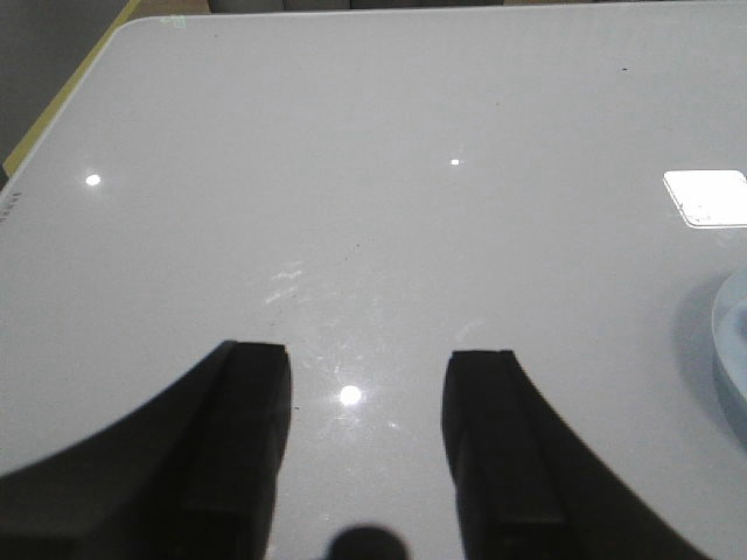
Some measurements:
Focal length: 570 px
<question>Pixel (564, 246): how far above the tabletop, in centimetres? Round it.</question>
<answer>Around 0 centimeters.</answer>
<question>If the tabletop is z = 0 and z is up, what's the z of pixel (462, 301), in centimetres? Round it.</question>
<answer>Around 0 centimeters.</answer>
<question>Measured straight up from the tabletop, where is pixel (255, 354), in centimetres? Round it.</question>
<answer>Around 23 centimeters.</answer>
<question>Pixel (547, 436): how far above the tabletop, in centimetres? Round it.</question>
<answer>Around 24 centimeters.</answer>
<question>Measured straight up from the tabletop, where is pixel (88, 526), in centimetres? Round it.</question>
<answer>Around 26 centimeters.</answer>
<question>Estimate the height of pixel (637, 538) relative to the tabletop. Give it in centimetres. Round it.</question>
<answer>Around 25 centimeters.</answer>
